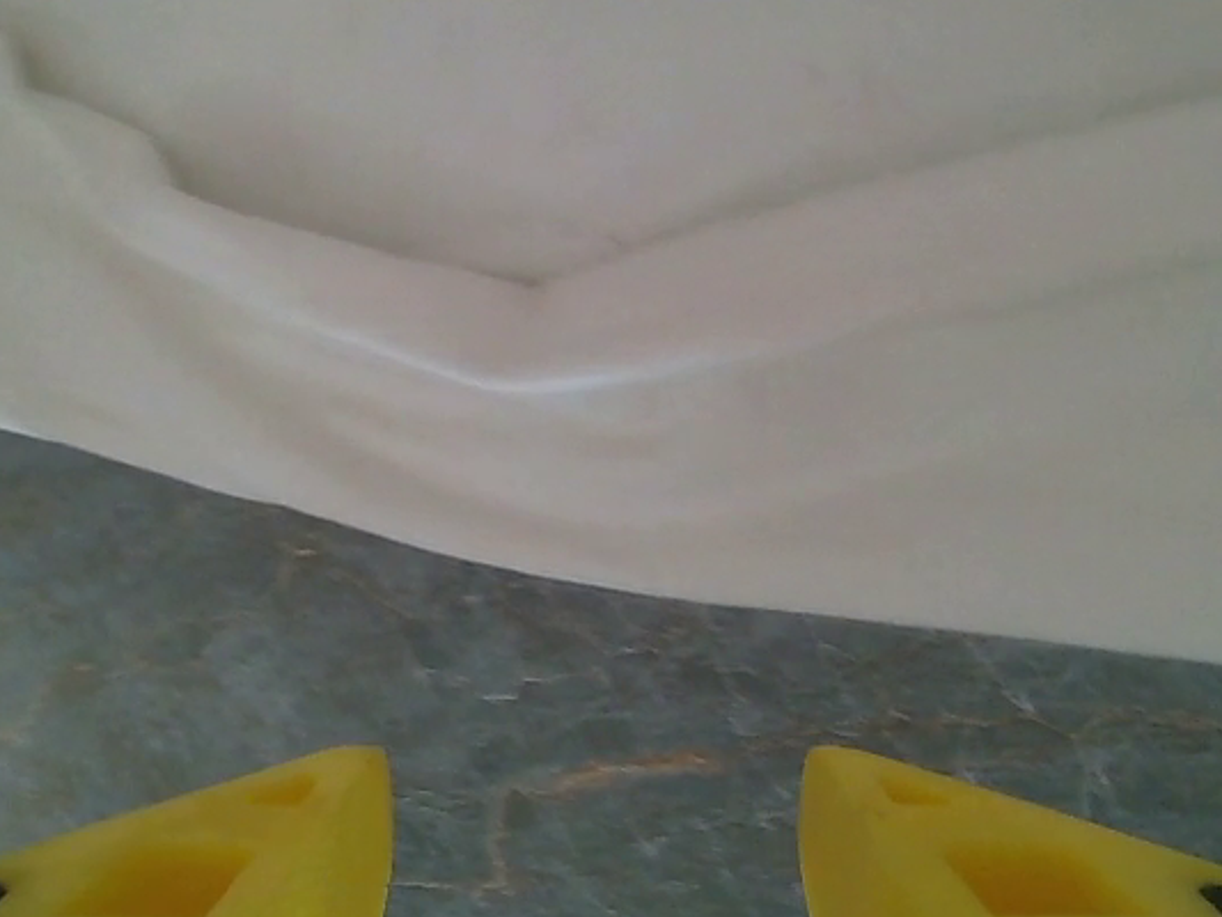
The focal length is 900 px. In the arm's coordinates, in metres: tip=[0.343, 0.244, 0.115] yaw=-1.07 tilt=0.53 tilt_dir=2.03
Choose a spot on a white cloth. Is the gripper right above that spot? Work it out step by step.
White cloth: at (989, 390)
Spot straight below the gripper: (854, 456)
Gap right in the image: about 0.021 m
Gap up in the image: about 0.017 m
Image right, in the arm's axes = (cos(yaw), sin(yaw)) = (cos(-1.07), sin(-1.07)) = (0.480, -0.877)
Image up, in the arm's axes = (-sin(yaw), cos(yaw)) = (0.877, 0.480)
Move = gap right * image right + gap up * image up = 0.021 * (0.480, -0.877) + 0.017 * (0.877, 0.480) = (0.025, -0.010) m
New position = tip + move = (0.343, 0.244) + (0.025, -0.010) = (0.368, 0.234) m
Length of the move = sqrt(0.025^2 + (-0.010)^2) = 0.027 m
Lined up (within 0.02 m)? 0.027 >= 0.02, so no
